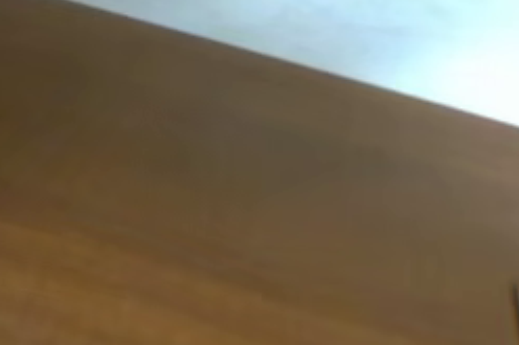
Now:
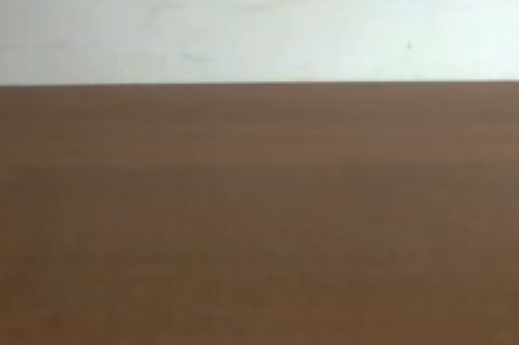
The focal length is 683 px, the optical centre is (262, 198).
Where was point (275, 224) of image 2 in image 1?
[324, 172]
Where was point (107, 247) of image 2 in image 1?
[228, 157]
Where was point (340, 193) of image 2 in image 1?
[367, 164]
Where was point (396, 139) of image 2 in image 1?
[413, 140]
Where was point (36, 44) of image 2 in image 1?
[201, 9]
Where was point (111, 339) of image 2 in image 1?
[225, 206]
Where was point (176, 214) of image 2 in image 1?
[269, 149]
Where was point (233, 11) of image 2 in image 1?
[336, 25]
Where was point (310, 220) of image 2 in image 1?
[345, 175]
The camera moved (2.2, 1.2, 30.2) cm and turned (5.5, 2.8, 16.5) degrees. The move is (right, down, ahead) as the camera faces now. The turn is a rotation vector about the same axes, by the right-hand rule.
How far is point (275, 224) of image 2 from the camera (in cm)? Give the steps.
Match in image 1: (324, 172)
Lens distortion: small
Corrected for the turn = (324, 172) rotated by (-5.5, -2.8, -16.5) degrees = (290, 225)
Disparity in x = 290 − 275 = 15 px
Pixels from centre = 290 − 262 = 28 px
Depth = (focal length × move right − pixels from centre × move ahead) / disparity = (683 × 2.2 − 28 × 30.2) / 15 = (1502.6 − 845.6) / 15 = 657 / 15 = 43.8 cm
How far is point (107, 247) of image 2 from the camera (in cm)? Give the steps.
Match in image 1: (228, 157)
Lens distortion: small
Corrected for the turn = (228, 157) rotated by (-5.5, -2.8, -16.5) degrees = (194, 238)
Disparity in x = 194 − 107 = 87 px
Pixels from centre = 194 − 262 = -68 px
Depth = (focal length × move right − pixels from centre × move ahead) / disparity = (683 × 2.2 − (-68) × 30.2) / 87 = (1502.6 − (-2053.6)) / 87 = 3556.2 / 87 = 40.9 cm
